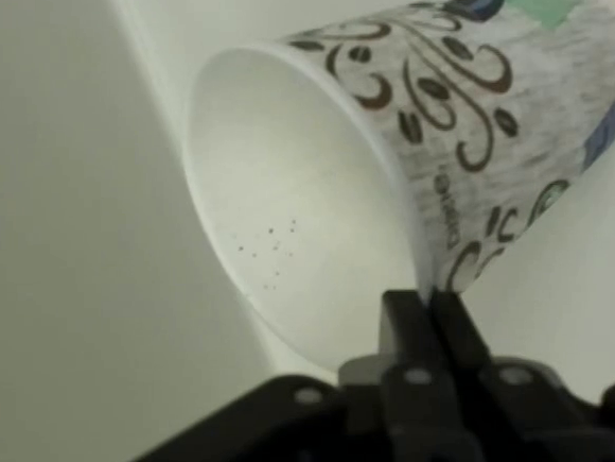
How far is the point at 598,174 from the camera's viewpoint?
0.262 m

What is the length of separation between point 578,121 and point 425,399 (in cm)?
11.3

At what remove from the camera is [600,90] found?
0.213m

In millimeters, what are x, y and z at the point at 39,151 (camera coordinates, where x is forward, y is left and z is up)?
(435, 151, 45)

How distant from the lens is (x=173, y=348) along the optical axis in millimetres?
487

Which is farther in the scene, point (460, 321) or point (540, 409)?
point (460, 321)

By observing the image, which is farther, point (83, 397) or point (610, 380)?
point (83, 397)

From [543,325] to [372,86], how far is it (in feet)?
0.593

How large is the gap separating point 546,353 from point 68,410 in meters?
0.278

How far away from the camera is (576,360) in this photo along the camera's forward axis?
1.004ft

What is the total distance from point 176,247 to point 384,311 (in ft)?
1.108

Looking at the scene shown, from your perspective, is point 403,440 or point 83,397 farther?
point 83,397

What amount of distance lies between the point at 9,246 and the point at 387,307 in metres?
0.324

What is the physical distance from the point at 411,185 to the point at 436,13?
5.6 centimetres

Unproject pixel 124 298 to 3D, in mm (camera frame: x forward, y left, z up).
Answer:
(466, 111, -41)

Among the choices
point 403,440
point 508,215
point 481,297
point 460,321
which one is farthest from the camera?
point 481,297

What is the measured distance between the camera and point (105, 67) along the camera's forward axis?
0.454m

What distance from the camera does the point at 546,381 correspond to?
12.7 centimetres

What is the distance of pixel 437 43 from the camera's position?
18.0 centimetres

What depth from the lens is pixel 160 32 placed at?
44.4 centimetres

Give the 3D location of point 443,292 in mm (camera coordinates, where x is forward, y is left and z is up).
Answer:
(164, -28, -13)

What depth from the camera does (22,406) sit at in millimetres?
434

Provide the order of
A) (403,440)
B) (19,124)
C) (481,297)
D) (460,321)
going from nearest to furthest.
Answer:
(403,440) < (460,321) < (481,297) < (19,124)
